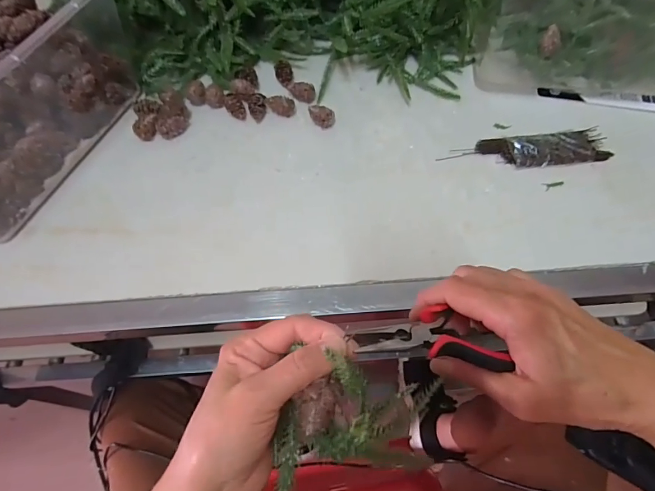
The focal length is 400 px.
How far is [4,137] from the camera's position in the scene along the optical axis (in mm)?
446

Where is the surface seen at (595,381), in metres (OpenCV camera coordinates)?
(0.143, 0.073, 0.215)

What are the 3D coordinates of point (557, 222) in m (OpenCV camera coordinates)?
(0.248, -0.025, 0.436)

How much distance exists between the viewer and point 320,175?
1.522 feet

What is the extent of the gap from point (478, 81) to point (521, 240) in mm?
224

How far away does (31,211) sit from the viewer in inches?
16.85

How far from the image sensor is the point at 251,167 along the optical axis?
468 mm

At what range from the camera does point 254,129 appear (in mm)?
491

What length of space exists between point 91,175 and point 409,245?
36.0 cm

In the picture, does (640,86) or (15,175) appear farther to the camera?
(640,86)

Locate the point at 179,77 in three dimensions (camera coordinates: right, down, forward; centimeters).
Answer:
(-19.5, -22.2, 53.4)

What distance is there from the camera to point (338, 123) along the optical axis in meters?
0.496

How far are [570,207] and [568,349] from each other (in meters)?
0.279

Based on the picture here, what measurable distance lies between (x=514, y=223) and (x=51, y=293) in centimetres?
47.9

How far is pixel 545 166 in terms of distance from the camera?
17.92 inches

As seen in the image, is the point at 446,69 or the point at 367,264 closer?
the point at 367,264

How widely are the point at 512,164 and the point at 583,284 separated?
150mm

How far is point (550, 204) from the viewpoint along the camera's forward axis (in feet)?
1.454

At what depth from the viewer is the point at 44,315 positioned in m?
0.388

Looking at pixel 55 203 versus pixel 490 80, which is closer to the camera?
pixel 55 203

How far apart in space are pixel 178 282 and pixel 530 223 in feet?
1.221
